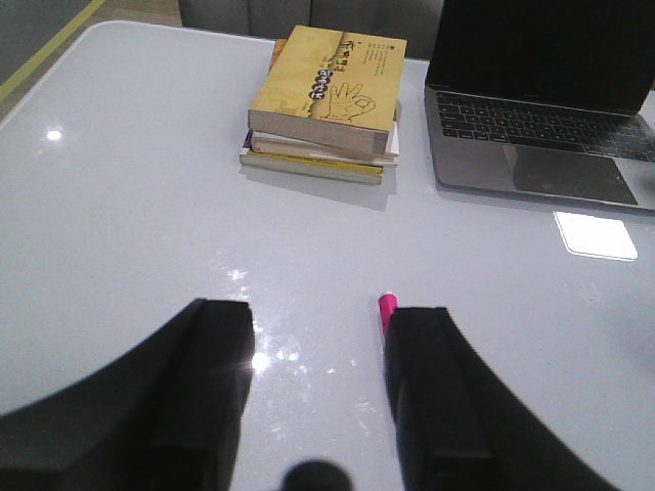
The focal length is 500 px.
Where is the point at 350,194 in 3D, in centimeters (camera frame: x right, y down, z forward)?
(2.3, -2.9, 52.5)

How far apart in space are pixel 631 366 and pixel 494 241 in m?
0.154

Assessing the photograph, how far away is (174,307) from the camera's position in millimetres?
403

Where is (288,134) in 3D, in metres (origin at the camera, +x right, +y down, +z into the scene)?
(-0.041, -0.091, 0.515)

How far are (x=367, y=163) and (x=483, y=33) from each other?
261mm

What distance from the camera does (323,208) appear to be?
1.657 ft

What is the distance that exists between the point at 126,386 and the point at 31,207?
0.453 metres

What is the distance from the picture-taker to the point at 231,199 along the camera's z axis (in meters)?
0.498

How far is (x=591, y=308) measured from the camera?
451 millimetres

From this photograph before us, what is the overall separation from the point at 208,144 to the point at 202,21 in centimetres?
42.5

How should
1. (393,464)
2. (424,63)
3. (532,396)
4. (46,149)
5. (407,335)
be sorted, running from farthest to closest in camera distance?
(424,63)
(46,149)
(532,396)
(393,464)
(407,335)

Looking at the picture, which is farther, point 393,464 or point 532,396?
point 532,396

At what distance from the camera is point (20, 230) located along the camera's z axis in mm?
440

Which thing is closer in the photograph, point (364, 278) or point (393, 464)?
point (393, 464)

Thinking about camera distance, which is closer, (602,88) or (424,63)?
(602,88)

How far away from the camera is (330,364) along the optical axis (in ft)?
1.254

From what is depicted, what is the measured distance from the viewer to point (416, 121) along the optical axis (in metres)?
0.639

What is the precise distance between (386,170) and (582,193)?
0.707 ft

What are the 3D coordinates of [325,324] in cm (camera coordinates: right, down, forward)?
(-0.2, 8.3, 40.7)

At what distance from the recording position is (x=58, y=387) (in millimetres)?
348

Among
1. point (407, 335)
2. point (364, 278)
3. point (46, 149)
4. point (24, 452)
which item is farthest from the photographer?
point (46, 149)

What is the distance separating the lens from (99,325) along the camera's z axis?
15.10 inches

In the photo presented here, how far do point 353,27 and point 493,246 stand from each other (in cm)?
66.0
